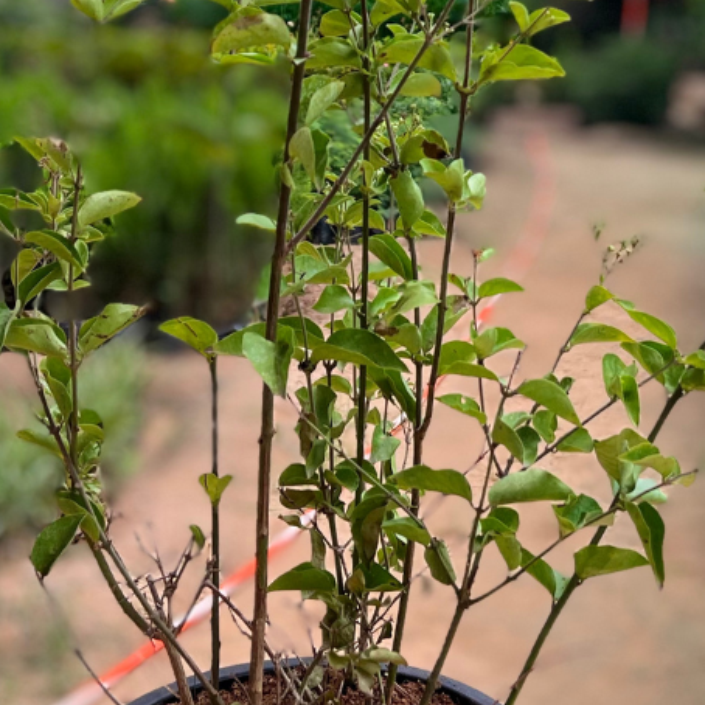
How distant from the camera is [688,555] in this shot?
11.1 ft

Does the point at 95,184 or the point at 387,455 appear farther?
the point at 95,184

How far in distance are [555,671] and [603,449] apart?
7.23 ft

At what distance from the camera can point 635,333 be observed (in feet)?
12.5

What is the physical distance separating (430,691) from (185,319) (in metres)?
0.25

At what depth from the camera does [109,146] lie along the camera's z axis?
175 inches

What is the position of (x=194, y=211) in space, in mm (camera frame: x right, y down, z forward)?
(-471, -422, 4385)

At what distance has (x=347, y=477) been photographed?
78 cm

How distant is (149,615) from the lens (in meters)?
0.82

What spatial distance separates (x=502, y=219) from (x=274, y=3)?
18.9 feet

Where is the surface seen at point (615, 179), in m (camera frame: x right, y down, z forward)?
(1.47, -0.96, 8.04)

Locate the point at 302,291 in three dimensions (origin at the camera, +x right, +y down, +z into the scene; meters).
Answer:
(-0.03, -0.03, 0.81)

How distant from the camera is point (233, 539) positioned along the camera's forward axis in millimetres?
3034

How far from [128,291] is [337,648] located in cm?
370

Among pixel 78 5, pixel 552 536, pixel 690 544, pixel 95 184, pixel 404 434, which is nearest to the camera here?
pixel 78 5

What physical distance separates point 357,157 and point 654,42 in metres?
10.4

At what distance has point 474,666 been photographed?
8.48 ft

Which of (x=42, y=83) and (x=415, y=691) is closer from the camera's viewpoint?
(x=415, y=691)

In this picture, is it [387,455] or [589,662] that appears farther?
[589,662]

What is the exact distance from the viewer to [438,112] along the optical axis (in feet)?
2.75

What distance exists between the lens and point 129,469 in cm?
343

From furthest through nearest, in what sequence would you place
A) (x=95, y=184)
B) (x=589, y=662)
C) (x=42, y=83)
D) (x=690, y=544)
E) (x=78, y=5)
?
(x=42, y=83)
(x=95, y=184)
(x=690, y=544)
(x=589, y=662)
(x=78, y=5)

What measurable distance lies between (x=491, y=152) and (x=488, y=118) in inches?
27.2
